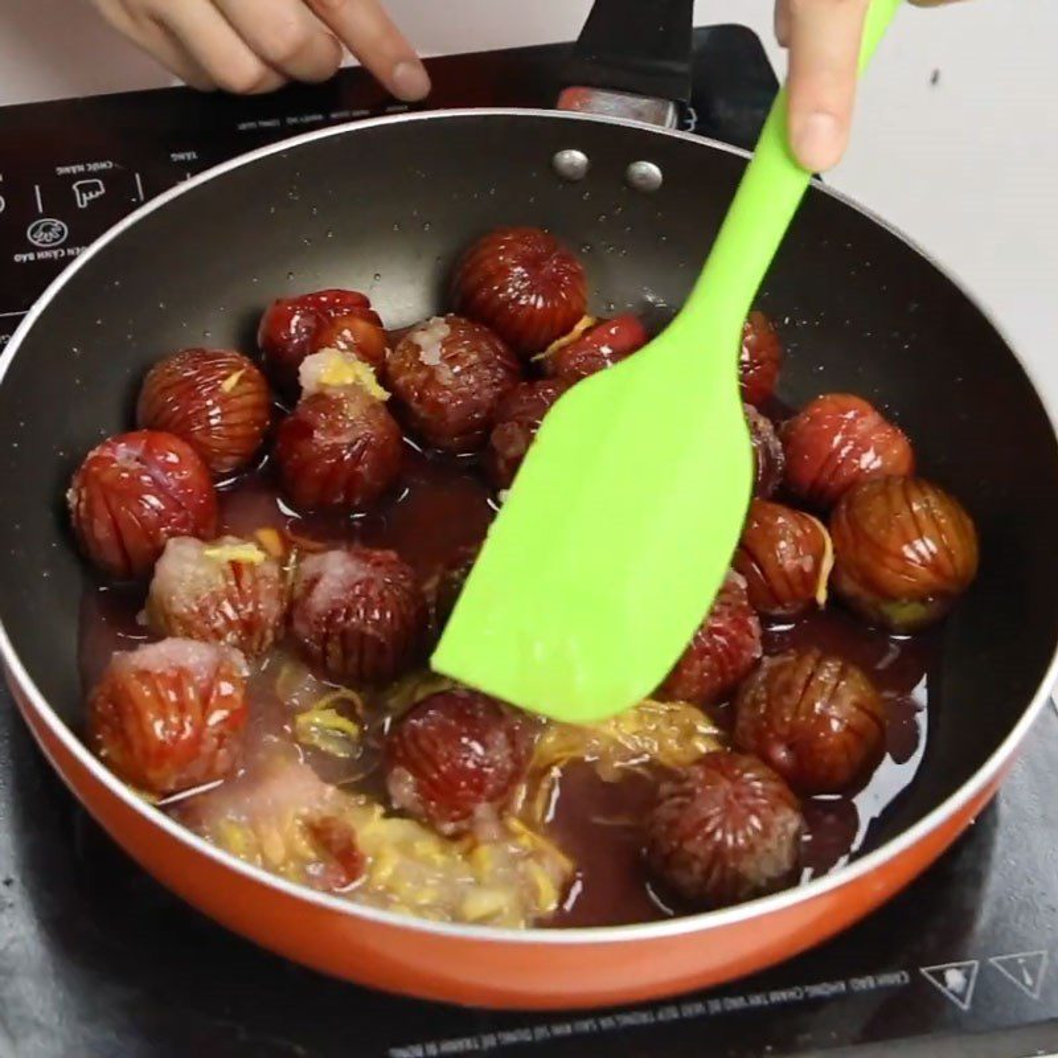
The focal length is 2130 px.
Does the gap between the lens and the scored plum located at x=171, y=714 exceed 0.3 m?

yes

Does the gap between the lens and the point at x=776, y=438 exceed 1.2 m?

no

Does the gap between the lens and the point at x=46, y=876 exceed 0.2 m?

yes

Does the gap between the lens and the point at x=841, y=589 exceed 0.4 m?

yes

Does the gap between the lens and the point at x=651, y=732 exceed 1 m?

no

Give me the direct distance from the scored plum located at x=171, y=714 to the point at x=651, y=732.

12.2 cm

